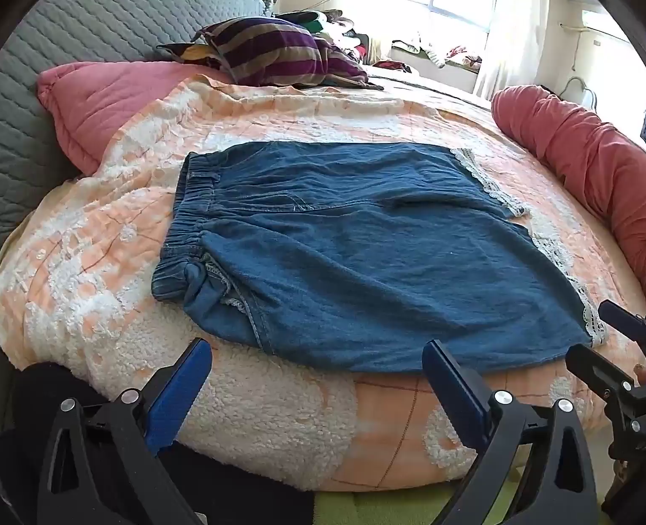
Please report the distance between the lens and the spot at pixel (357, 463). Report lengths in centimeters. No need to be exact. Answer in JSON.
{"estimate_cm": 13}
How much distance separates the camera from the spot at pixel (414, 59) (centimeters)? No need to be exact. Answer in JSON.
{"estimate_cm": 198}
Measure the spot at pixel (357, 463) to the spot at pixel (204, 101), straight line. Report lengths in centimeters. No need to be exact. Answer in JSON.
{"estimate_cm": 65}
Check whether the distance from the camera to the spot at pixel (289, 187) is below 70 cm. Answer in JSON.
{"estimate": true}
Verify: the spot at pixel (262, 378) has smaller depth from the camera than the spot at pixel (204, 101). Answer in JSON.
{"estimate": true}
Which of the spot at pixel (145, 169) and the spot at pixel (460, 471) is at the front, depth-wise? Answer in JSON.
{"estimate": "spot at pixel (460, 471)"}
